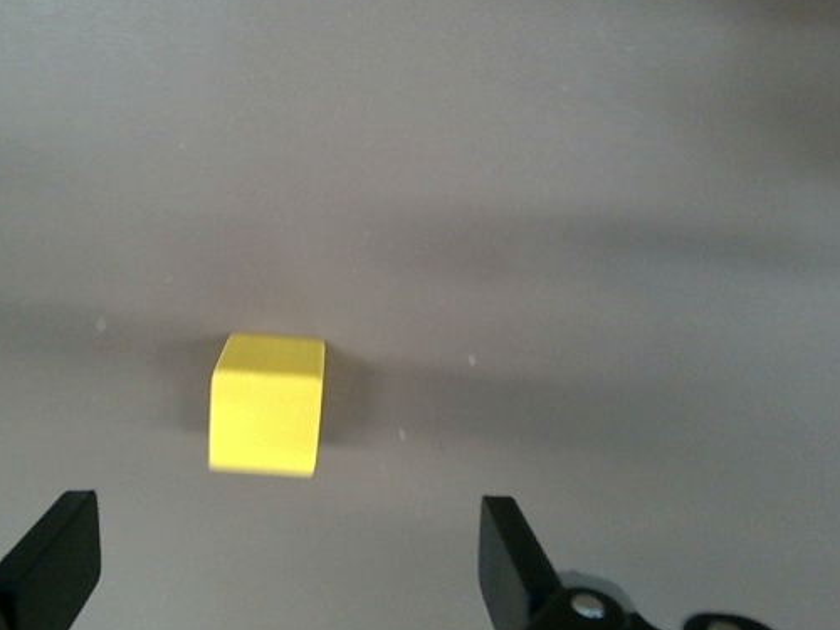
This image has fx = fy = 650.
Does the block surpass 10 centimeters in width? Answer yes or no.
Answer: no
how far away is the block from the camera in this shot
In cm, please. No need to be exact. Tell me briefly.
Answer: 29 centimeters, roughly.
